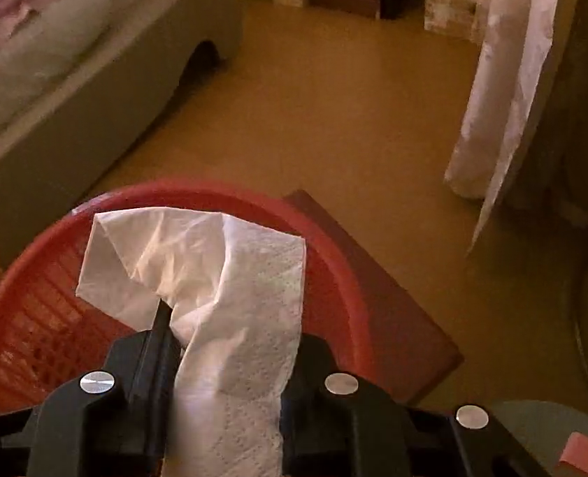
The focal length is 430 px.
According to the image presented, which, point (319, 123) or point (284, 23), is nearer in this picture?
point (319, 123)

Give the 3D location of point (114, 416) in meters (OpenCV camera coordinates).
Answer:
(-0.032, 0.034, 0.071)

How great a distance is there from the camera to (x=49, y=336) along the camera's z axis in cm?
23.0

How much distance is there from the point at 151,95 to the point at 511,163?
0.870m

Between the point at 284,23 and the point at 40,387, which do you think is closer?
the point at 40,387

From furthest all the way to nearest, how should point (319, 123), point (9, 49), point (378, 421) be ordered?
1. point (319, 123)
2. point (9, 49)
3. point (378, 421)

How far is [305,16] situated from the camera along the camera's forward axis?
1.395 meters

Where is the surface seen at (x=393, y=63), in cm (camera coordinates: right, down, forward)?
(31.7, -51.4, 120.3)

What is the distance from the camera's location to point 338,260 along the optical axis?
203mm

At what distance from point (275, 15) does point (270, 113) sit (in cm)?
56.9

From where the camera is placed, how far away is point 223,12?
3.695 feet

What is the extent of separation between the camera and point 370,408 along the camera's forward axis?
75 millimetres

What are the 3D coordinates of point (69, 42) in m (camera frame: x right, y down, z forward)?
(-0.508, -0.454, 0.822)

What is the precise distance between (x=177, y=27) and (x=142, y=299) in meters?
1.095

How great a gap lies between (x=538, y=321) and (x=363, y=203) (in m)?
0.440

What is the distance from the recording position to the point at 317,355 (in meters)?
0.092

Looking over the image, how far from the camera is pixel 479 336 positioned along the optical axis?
0.707 metres

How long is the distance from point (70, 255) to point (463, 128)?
695 mm

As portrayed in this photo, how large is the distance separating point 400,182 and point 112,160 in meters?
0.705

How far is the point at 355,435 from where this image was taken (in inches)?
2.70

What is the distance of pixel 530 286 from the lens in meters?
0.745

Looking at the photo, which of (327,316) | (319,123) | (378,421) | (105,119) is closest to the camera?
(378,421)

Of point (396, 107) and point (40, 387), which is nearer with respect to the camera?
point (40, 387)
